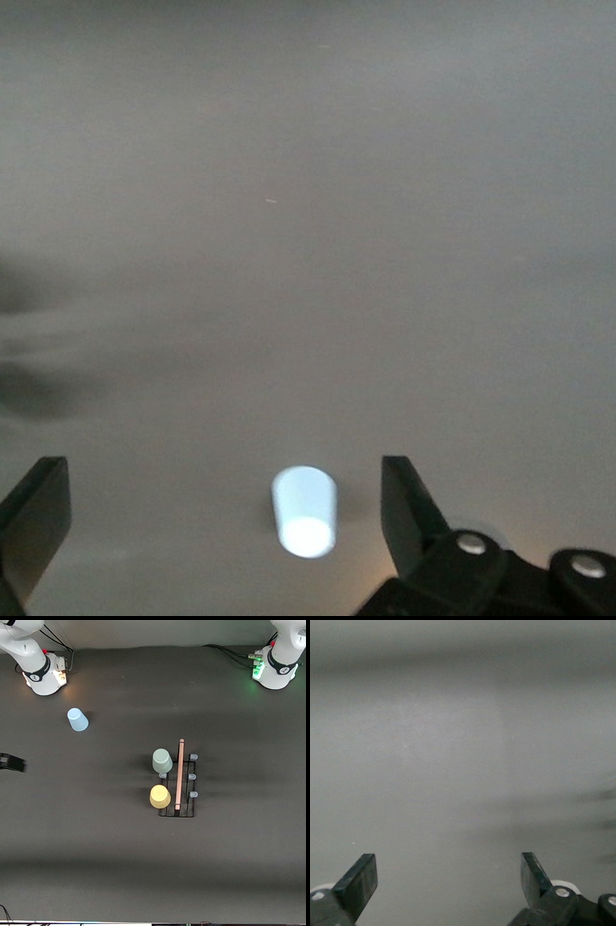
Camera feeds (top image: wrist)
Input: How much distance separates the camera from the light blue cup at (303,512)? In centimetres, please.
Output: Roughly 60.9 centimetres.
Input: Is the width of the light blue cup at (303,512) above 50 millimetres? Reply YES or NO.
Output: YES
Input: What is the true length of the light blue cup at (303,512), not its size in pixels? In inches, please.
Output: About 4.1 inches.
